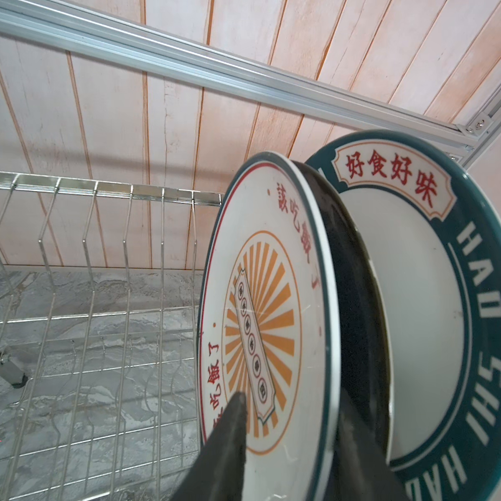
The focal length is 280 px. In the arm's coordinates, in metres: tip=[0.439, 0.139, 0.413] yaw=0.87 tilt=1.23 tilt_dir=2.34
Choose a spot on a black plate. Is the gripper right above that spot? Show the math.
Black plate: pixel (358, 282)
Spot straight below the gripper: (197, 496)
Gap right in the image ≈ 0.020 m
Gap up in the image ≈ 0.034 m
Image right, in the arm's axes = (cos(yaw), sin(yaw)) = (cos(0.87), sin(0.87)) = (0.645, 0.764)
Image up, in the arm's axes = (-sin(yaw), cos(yaw)) = (-0.764, 0.645)
Move = gap right × image right + gap up × image up = 0.020 × (0.645, 0.764) + 0.034 × (-0.764, 0.645) = (-0.013, 0.037) m
New position = tip + move = (0.439, 0.139) + (-0.013, 0.037) = (0.426, 0.176) m
Distance to move = √((-0.013)² + 0.037²) = 0.039 m
Lined up (within 0.02 m)? 0.039 ≥ 0.02, so no
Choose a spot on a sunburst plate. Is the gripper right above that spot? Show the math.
Sunburst plate: pixel (267, 303)
Spot straight below the gripper: (197, 496)
Gap right in the image ≈ -0.001 m
Gap up in the image ≈ 0.057 m
Image right, in the arm's axes = (cos(yaw), sin(yaw)) = (cos(0.87), sin(0.87)) = (0.645, 0.764)
Image up, in the arm's axes = (-sin(yaw), cos(yaw)) = (-0.764, 0.645)
Move = gap right × image right + gap up × image up = -0.001 × (0.645, 0.764) + 0.057 × (-0.764, 0.645) = (-0.044, 0.036) m
New position = tip + move = (0.439, 0.139) + (-0.044, 0.036) = (0.395, 0.175) m
Distance to move = √((-0.044)² + 0.036²) = 0.057 m
Lined up (within 0.02 m)? 0.057 ≥ 0.02, so no
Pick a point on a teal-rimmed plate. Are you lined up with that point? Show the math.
Teal-rimmed plate: pixel (483, 303)
Spot straight below the gripper: (197, 496)
Gap right in the image ≈ 0.066 m
Gap up in the image ≈ 0.028 m
Image right, in the arm's axes = (cos(yaw), sin(yaw)) = (cos(0.87), sin(0.87)) = (0.645, 0.764)
Image up, in the arm's axes = (-sin(yaw), cos(yaw)) = (-0.764, 0.645)
Move = gap right × image right + gap up × image up = 0.066 × (0.645, 0.764) + 0.028 × (-0.764, 0.645) = (0.021, 0.068) m
New position = tip + move = (0.439, 0.139) + (0.021, 0.068) = (0.460, 0.207) m
Distance to move = √(0.021² + 0.068²) = 0.071 m
Lined up (within 0.02 m)? 0.071 ≥ 0.02, so no
